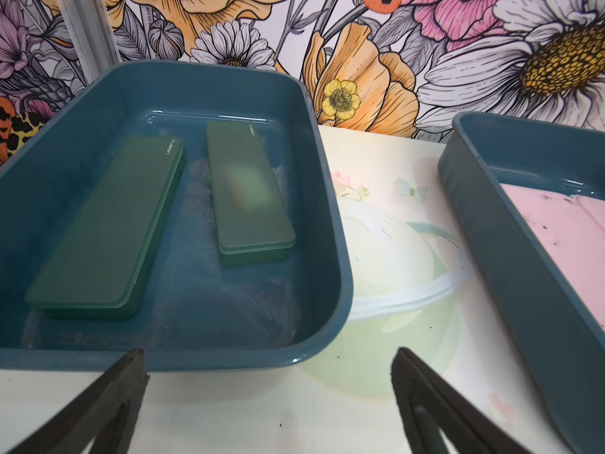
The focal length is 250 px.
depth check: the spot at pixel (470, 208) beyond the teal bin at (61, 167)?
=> Yes.
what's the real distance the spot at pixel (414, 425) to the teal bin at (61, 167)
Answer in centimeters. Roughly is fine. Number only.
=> 31
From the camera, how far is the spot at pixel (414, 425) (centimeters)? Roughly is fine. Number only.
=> 9
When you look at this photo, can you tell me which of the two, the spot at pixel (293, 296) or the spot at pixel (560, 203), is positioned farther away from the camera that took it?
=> spot at pixel (560, 203)
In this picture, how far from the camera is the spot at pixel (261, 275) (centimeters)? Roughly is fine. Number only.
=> 22
